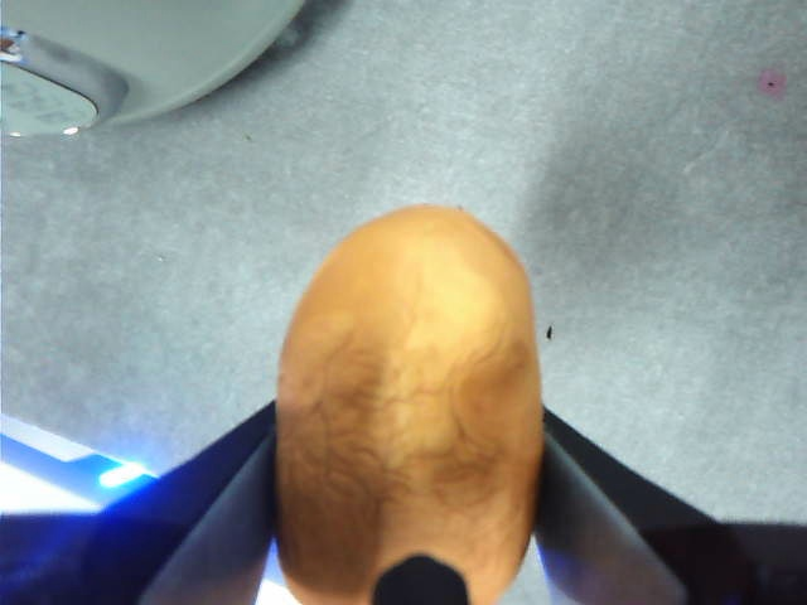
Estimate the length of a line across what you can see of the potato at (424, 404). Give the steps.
Actual size ≈ 4.8 cm
Edge pixels: (278, 404), (541, 404)
Size in pixels = 541 − 278 = 263 px
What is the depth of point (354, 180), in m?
0.265
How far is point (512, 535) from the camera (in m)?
0.098
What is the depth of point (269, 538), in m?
0.115
